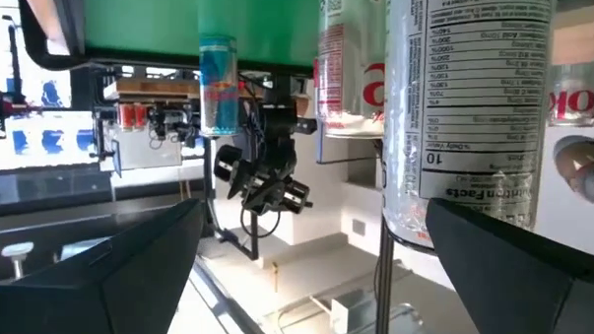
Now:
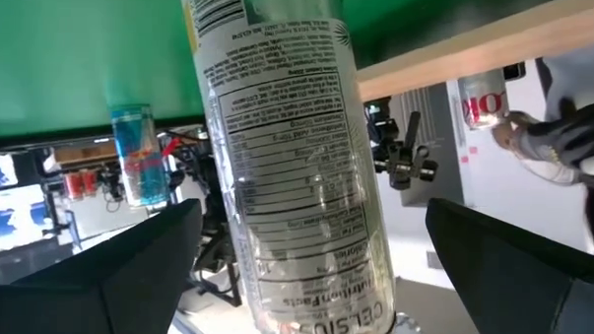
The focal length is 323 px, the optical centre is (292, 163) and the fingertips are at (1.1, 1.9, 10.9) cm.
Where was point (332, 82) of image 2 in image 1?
out of view
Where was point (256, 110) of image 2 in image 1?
[471, 6]
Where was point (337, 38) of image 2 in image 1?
out of view
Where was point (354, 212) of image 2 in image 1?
[533, 122]
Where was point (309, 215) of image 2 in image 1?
[496, 114]
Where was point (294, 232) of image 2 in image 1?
[477, 127]
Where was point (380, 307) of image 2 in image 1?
[529, 217]
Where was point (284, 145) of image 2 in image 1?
[490, 43]
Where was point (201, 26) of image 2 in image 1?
out of view
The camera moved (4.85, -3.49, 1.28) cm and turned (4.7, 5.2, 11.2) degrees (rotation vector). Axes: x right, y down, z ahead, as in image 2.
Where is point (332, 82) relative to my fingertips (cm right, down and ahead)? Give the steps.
In image 1: out of view, so can't triangulate
Estimated depth ≈ 10.2 cm
Right of the camera = (x - centre x) × depth / focal length = (332 - 292) × 10.2 / 323 = 1.3 cm
Down from the camera = (y - centre y) × depth / focal length = (82 - 163) × 10.2 / 323 = -2.6 cm
From the fingertips = (right, down, depth) - fingertips = (1.3, -2.6, 10.2) - (1.1, 1.9, 10.9) = (0.2, -4.5, -0.7) cm
Between the fingers? no
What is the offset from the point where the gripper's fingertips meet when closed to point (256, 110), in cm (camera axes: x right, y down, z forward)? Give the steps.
In image 1: (471, 6)
Lens distortion: small
Without the rotation = (471, 6) rotated by (-4.7, -5.2, -11.2) degrees = (400, 17)
Shift in x = 400 - 256 = 144 px
Pixels from centre = 400 - 292 = 108 px
Depth = (focal length × move right - pixels from centre × move ahead) / shift = (323 × 4.85 - 108 × 1.28) / 144 = (1566.55 - 138.24) / 144 = 1428.31 / 144 = 9.9 cm
Right of the camera = (x - centre x) × depth / focal length = (256 - 292) × 9.9 / 323 = -1.1 cm
Down from the camera = (y - centre y) × depth / focal length = (110 - 163) × 9.9 / 323 = -1.6 cm
From the fingertips = (right, down, depth) - fingertips = (-1.1, -1.6, 9.9) - (1.1, 1.9, 10.9) = (-2.2, -3.5, -1.0) cm
Between the fingers? no
